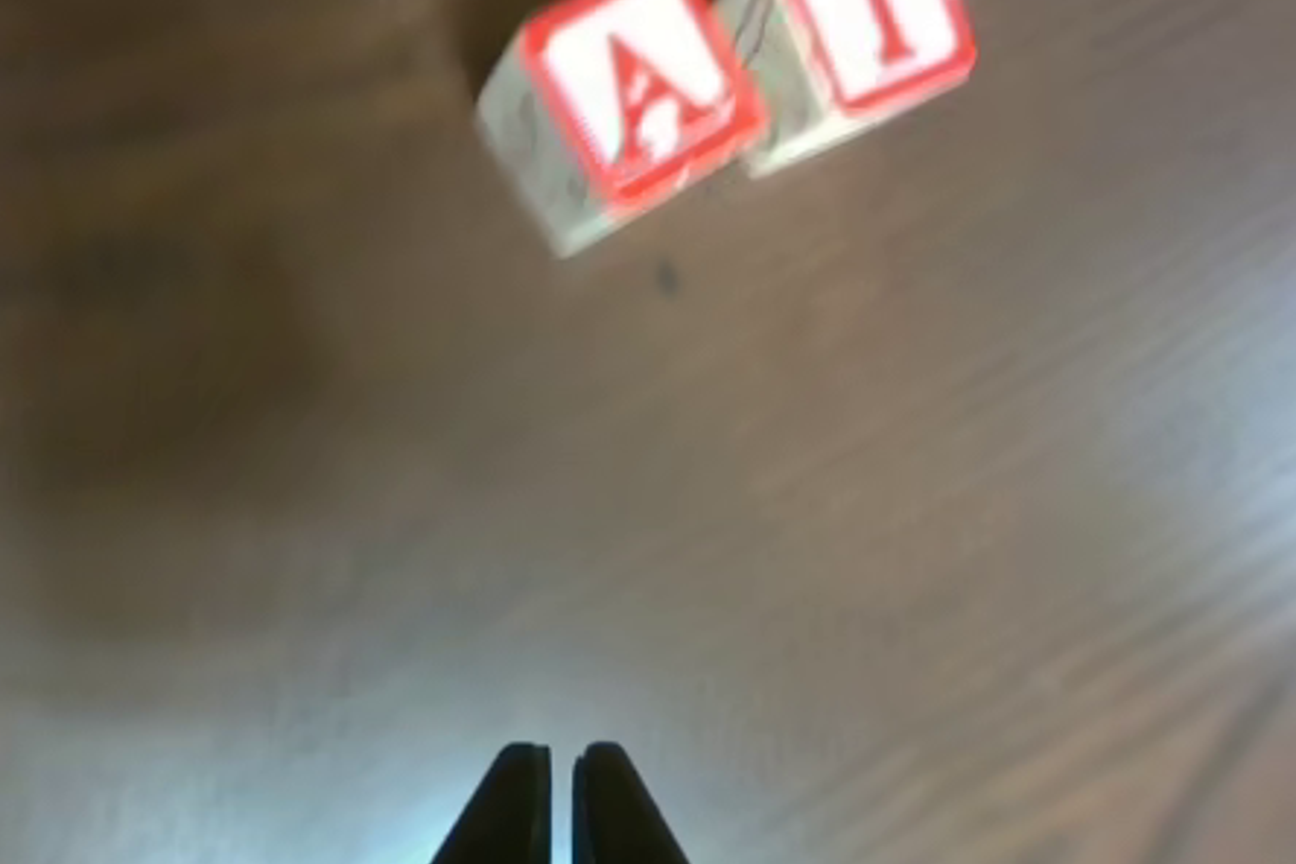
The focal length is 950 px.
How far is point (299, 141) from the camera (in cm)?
15.5
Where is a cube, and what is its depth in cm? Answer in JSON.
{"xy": [617, 103], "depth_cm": 13.7}
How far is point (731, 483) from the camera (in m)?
0.178
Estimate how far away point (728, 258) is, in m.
0.176
